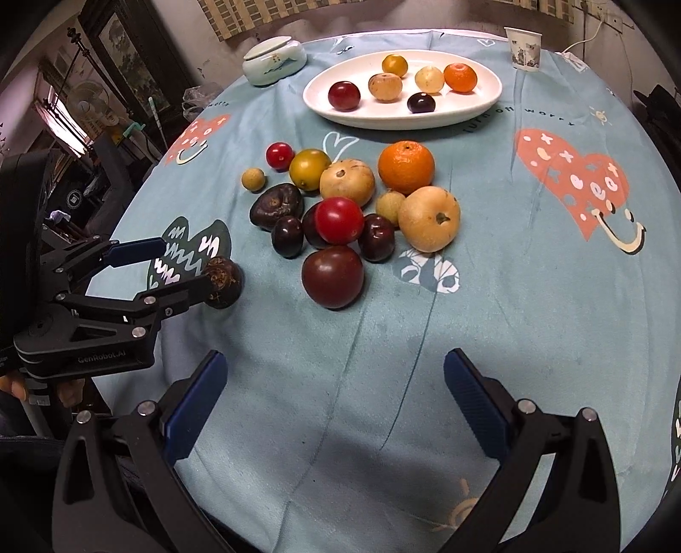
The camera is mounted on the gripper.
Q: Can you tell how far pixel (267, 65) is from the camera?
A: around 0.363 meters
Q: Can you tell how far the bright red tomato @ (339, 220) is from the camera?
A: around 0.153 meters
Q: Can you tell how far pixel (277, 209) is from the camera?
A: around 0.208 meters
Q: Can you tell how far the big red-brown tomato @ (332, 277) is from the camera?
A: around 0.152 meters
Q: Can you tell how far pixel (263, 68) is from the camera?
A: around 0.367 meters
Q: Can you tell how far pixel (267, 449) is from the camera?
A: around 0.142 meters
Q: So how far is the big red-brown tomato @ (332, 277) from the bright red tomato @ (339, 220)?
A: around 0.034 meters
